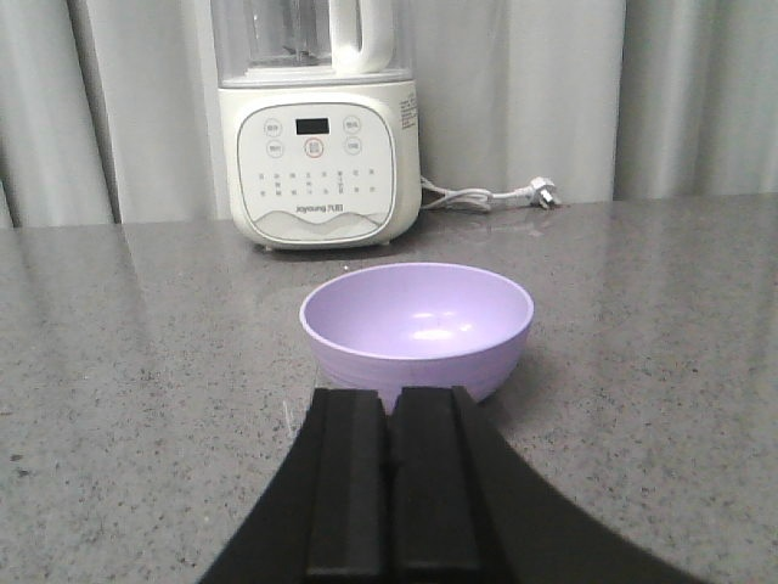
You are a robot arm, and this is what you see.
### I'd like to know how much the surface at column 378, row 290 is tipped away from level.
58°

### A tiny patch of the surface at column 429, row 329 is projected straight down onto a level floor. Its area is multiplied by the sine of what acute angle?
55°

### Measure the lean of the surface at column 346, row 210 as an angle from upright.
3°

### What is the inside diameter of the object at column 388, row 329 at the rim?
13 centimetres

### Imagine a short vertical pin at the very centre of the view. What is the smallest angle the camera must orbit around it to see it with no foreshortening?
22°

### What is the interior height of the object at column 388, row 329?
4 centimetres

